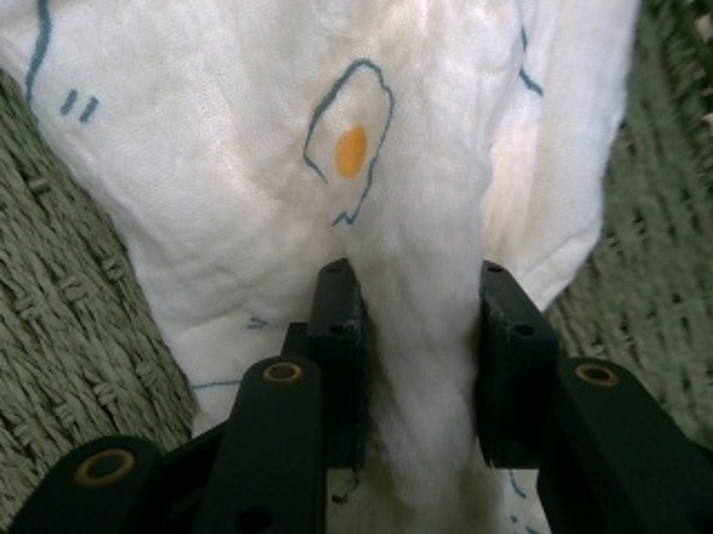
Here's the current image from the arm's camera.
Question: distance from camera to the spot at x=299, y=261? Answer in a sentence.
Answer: Measured from the camera, the spot at x=299, y=261 is 102 mm away.

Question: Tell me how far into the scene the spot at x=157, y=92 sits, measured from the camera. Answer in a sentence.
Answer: Seen from the camera, the spot at x=157, y=92 lies at a depth of 90 mm.

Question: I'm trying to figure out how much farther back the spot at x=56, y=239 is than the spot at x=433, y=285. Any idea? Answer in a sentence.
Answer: Relative to the spot at x=433, y=285, the spot at x=56, y=239 is further back by 26 mm.

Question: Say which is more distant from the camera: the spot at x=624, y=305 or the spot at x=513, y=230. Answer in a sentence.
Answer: Seen from the camera, of the spot at x=624, y=305 and the spot at x=513, y=230 the further one is the spot at x=624, y=305.

